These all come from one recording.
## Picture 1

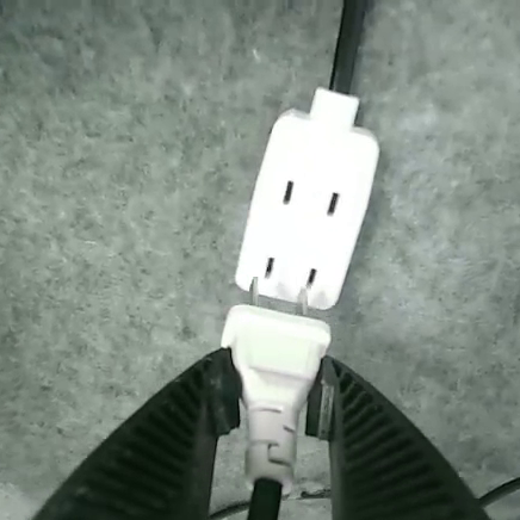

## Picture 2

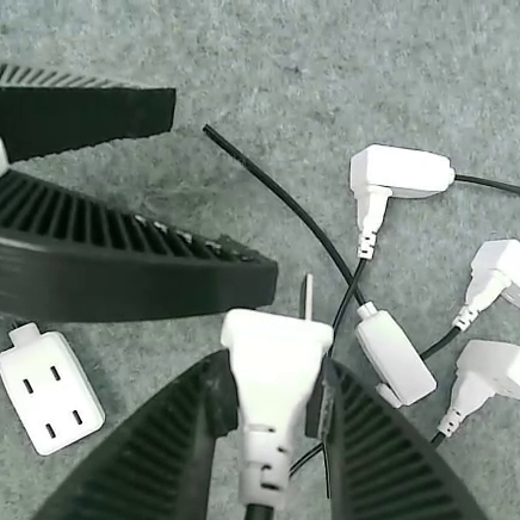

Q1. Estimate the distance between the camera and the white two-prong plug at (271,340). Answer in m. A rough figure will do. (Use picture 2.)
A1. 0.13m

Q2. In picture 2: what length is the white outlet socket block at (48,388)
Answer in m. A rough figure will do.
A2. 0.06m

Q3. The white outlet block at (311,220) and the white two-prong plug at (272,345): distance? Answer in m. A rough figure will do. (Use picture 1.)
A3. 0.03m

